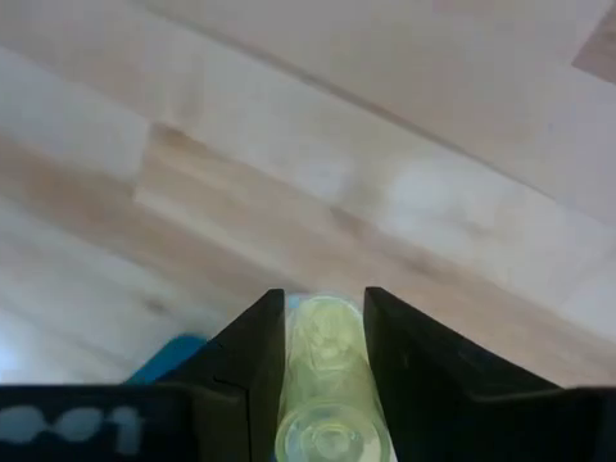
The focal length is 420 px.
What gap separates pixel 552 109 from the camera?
0.156 m

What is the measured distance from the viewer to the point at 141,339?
0.244 metres

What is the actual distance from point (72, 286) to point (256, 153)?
14.4 centimetres

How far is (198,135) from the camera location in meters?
0.187

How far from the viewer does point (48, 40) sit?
0.183 meters

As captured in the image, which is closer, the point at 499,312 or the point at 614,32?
the point at 614,32

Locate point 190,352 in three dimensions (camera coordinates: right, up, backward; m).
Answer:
(-0.062, -0.064, -0.217)

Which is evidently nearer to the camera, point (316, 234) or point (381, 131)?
point (381, 131)

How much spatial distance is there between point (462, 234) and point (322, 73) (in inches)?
3.52

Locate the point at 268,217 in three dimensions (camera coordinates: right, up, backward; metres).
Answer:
(-0.019, 0.006, -0.196)

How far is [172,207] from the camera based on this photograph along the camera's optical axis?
20.4cm

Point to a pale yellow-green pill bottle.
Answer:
[321,366]

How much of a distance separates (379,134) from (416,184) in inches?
1.03

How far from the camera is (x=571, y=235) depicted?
17.2 cm

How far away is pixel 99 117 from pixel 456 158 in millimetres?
162

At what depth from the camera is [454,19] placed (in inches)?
5.93

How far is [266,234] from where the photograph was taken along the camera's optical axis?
200mm

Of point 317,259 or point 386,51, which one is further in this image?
point 317,259
